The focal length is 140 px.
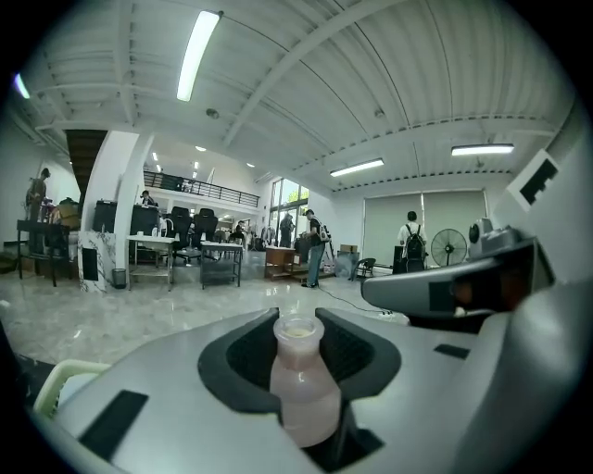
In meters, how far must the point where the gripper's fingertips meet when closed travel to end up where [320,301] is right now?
2.54

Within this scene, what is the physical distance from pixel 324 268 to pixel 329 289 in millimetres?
1699

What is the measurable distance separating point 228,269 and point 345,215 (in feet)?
13.45

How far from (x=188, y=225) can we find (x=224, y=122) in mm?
2139

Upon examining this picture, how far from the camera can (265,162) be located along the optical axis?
3203 mm

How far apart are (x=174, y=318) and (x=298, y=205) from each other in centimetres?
547.1

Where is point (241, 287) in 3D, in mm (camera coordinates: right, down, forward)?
(-1077, 986, 2609)

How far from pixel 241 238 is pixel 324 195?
3.21 metres

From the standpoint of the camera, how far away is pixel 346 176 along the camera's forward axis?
3784 mm

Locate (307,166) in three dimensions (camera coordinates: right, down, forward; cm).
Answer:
(30.4, -187.1, 338.1)

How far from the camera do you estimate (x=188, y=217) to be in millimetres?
2454

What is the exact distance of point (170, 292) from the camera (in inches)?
68.04

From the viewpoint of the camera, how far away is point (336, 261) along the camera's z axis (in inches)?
178.99

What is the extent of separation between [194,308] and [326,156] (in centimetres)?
378.6

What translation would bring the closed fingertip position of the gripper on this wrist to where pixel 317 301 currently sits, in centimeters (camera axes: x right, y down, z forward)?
(38.3, 107.5, 224.4)

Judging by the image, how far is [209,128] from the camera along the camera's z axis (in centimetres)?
205.0

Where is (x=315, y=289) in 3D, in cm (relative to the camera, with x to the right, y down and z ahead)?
(44.9, 114.5, 300.6)

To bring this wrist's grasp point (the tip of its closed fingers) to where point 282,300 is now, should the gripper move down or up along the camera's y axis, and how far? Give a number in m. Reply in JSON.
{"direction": "down", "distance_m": 1.006}

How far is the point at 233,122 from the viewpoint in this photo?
1992 mm

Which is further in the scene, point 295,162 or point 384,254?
point 384,254

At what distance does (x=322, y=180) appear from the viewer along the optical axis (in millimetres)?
4242

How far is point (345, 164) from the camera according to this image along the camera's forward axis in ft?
10.42

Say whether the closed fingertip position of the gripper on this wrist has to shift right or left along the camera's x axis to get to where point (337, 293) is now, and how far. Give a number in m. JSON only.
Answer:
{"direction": "right", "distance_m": 0.898}

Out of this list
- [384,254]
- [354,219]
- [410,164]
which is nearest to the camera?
[410,164]

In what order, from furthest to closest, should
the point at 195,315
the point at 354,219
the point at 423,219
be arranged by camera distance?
the point at 354,219 → the point at 423,219 → the point at 195,315

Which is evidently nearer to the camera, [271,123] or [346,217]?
[271,123]

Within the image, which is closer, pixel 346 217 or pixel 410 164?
pixel 410 164
